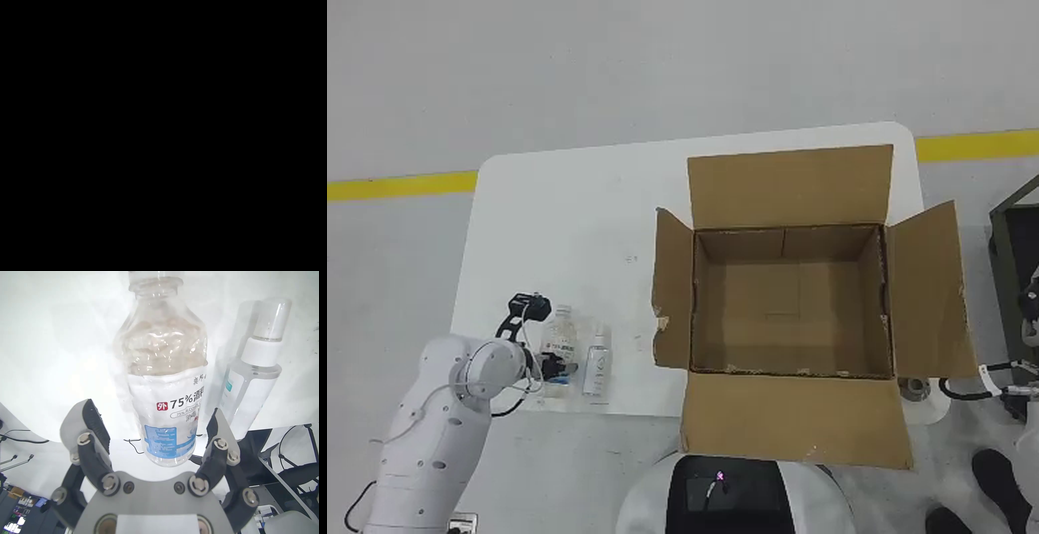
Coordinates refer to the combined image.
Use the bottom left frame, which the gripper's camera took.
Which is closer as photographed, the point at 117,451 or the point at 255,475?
the point at 255,475

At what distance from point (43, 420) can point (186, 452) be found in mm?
240

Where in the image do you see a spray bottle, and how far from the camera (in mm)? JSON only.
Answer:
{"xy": [252, 375], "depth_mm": 94}

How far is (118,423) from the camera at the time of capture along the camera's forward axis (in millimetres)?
190

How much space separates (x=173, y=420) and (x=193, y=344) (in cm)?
5.2

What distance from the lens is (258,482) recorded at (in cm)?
56.6

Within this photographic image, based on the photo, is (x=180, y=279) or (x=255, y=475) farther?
(x=255, y=475)

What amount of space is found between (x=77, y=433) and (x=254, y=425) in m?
0.234

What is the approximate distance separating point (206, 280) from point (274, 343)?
69mm

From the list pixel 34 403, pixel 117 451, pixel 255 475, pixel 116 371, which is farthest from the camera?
pixel 117 451

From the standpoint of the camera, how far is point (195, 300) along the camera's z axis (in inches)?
3.57

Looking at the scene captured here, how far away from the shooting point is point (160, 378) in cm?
6.9

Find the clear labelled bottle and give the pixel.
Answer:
(161, 395)

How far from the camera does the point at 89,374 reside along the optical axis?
0.454ft

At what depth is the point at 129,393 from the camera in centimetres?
15.3

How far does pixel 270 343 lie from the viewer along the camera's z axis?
0.081 m

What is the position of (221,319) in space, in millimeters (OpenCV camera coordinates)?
(57, -72, 98)

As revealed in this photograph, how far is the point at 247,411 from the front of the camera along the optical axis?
4.49 inches

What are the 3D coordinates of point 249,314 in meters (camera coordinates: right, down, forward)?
(0.080, -0.076, 0.093)
